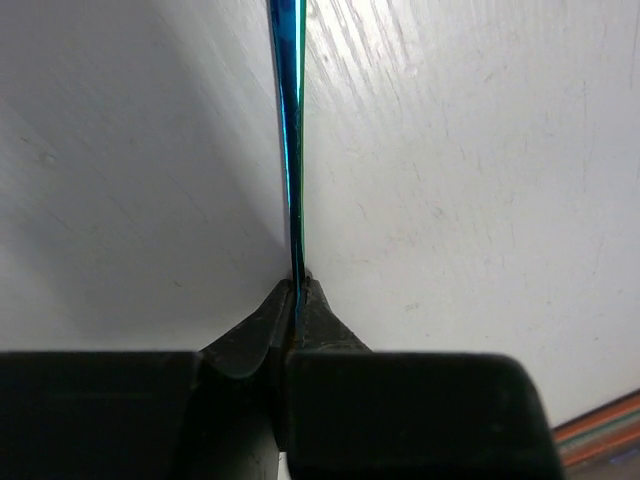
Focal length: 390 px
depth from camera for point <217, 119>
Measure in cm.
10.7cm
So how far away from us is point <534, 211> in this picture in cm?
15.4cm
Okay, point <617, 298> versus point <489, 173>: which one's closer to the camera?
point <489, 173>
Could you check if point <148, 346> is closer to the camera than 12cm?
no
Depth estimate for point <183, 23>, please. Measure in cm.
9.2cm
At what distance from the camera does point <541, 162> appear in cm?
14.0cm
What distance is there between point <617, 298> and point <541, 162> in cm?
12.0cm
